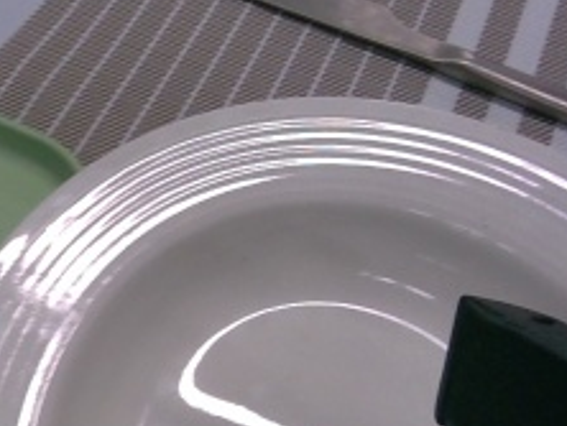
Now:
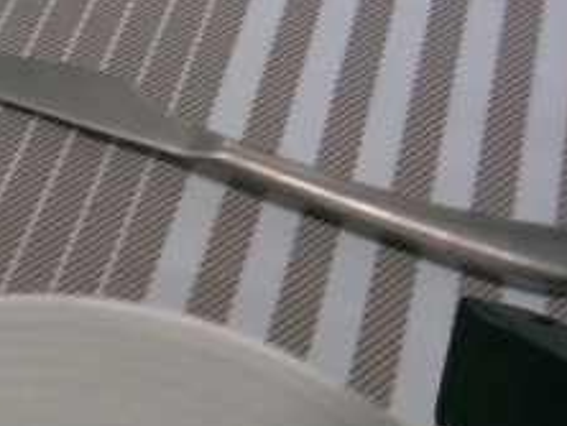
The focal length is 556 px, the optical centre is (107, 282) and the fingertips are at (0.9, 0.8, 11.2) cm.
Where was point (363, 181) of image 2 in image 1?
out of view
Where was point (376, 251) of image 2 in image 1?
out of view
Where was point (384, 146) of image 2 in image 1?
out of view
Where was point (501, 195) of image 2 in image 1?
out of view
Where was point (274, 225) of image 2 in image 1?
[500, 119]
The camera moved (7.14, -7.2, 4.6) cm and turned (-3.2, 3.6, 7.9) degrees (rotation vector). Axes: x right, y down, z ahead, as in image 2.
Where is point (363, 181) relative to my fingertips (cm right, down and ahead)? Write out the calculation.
In image 1: out of view, so can't triangulate
Depth by eye ≈ 15.8 cm
Right of the camera = (x − centre x) × depth / focal length = (363 − 107) × 15.8 / 556 = 7.3 cm
Down from the camera = (y − centre y) × depth / focal length = (181 − 282) × 15.8 / 556 = -2.9 cm
Offset = (right, down, depth) − fingertips = (7.3, -2.9, 15.8) − (0.9, 0.8, 11.2) = (6.4, -3.7, 4.6) cm
Between the fingers? no
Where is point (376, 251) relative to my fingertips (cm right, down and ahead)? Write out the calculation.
In image 1: out of view, so can't triangulate
Depth by eye ≈ 15.2 cm
Right of the camera = (x − centre x) × depth / focal length = (376 − 107) × 15.2 / 556 = 7.4 cm
Down from the camera = (y − centre y) × depth / focal length = (251 − 282) × 15.2 / 556 = -0.8 cm
Offset = (right, down, depth) − fingertips = (7.4, -0.8, 15.2) − (0.9, 0.8, 11.2) = (6.5, -1.6, 4.0) cm
Between the fingers? no
